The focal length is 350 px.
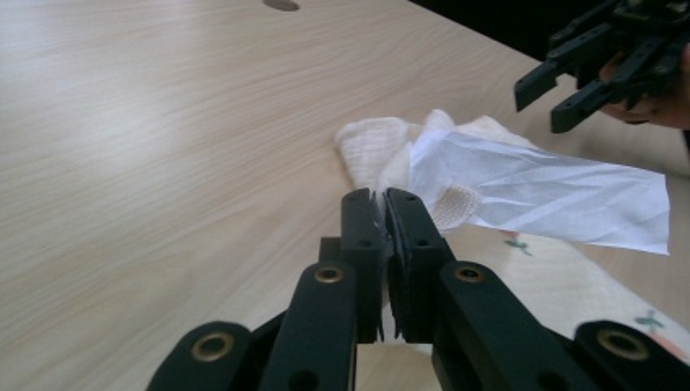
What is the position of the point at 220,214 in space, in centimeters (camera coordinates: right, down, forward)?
(-7.5, 1.1, 21.1)

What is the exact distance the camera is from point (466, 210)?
16.8cm

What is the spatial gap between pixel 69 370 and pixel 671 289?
1.165ft

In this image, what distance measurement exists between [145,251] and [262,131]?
0.128m

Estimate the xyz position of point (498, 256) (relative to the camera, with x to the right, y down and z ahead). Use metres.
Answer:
(0.100, 0.039, 0.229)

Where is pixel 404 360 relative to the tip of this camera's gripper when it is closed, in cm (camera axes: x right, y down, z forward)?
(1.9, 7.3, 5.9)

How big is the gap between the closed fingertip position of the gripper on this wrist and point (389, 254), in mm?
25

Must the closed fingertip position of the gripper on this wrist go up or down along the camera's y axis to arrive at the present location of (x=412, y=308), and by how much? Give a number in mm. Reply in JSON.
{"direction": "down", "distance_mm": 17}

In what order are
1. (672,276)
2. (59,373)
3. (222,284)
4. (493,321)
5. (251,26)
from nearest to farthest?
(493,321) < (59,373) < (222,284) < (672,276) < (251,26)

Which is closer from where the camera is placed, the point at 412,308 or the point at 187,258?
the point at 412,308

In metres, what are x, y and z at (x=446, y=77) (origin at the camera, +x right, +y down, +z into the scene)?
(0.121, -0.141, 0.420)

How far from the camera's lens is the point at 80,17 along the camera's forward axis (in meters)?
0.336

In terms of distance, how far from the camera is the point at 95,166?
0.216 meters

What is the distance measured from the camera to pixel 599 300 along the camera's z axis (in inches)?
8.43

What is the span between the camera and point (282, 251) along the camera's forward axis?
0.202m

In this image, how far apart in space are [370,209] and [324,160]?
6.77 inches

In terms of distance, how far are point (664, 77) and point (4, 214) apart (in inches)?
15.71

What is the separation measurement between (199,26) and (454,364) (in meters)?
0.416

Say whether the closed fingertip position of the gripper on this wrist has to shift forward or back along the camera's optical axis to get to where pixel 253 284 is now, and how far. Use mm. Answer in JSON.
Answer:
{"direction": "forward", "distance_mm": 71}

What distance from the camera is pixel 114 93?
0.882 feet

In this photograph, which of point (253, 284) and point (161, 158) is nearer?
point (253, 284)

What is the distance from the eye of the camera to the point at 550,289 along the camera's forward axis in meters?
0.214

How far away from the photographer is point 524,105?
0.937 ft

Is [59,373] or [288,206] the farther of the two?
[288,206]

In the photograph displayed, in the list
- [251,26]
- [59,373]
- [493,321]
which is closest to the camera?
[493,321]

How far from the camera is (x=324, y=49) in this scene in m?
0.403

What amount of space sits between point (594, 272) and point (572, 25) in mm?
205
